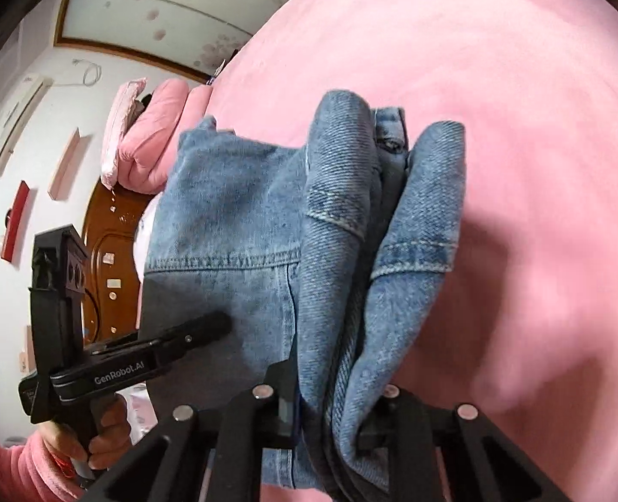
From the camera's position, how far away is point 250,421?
0.059 meters

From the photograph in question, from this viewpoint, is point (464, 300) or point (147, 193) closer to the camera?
point (464, 300)

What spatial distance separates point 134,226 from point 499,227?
1648mm

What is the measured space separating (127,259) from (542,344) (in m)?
1.642

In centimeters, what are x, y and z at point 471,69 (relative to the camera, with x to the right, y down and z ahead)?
(11.7, -13.9, 13.2)

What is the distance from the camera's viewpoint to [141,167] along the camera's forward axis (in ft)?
3.634

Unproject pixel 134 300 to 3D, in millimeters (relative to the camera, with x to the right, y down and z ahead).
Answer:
(-1009, 260, 1246)

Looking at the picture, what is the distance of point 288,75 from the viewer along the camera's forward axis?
1.289 ft

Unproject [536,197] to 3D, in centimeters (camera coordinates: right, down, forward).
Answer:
(11.8, -3.1, 9.6)

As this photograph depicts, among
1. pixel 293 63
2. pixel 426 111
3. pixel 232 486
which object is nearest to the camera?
pixel 232 486

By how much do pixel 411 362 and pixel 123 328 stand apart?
1581mm

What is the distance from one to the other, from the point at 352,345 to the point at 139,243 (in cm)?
127.9

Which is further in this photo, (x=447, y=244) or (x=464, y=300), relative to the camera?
(x=464, y=300)

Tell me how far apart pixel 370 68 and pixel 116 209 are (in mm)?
1574

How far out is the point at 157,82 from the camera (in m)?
1.570

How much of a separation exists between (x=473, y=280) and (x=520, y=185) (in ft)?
0.200

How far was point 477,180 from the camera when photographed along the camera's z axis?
128 mm

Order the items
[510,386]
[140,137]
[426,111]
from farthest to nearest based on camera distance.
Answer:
[140,137], [426,111], [510,386]

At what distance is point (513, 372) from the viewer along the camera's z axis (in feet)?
0.303

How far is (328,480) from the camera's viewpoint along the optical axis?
70 mm

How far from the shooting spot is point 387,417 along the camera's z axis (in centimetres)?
6.6

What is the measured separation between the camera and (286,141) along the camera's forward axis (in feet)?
1.070

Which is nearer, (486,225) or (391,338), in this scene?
(391,338)
